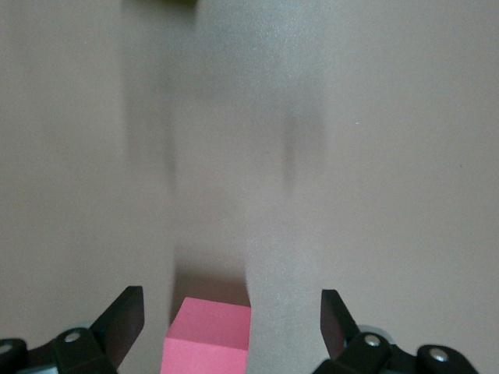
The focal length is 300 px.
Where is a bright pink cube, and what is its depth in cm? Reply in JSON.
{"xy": [207, 340], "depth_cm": 21.4}
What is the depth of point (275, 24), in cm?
23.6
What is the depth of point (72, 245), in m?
0.26
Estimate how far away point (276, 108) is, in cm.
24.4
